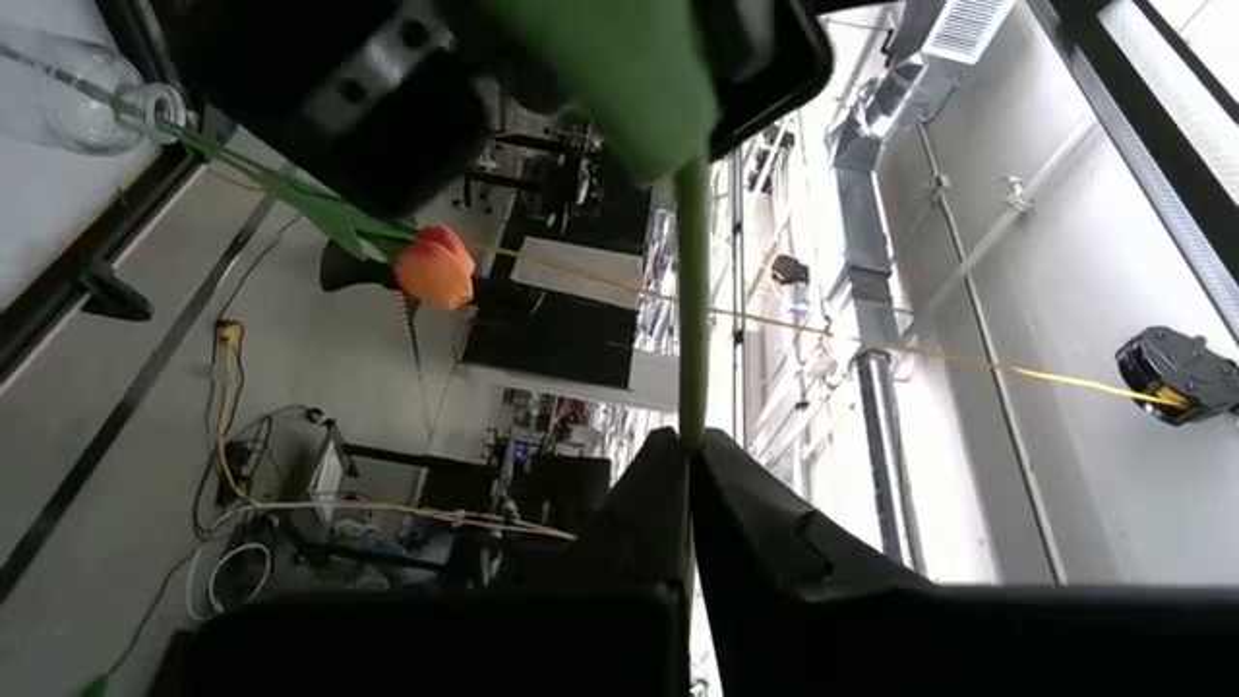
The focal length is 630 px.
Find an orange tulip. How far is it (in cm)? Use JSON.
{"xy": [432, 268], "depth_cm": 37.1}
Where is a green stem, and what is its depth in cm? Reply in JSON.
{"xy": [690, 423], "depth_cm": 10.6}
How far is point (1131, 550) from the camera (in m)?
2.05
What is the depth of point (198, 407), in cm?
209.6
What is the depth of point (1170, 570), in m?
1.92
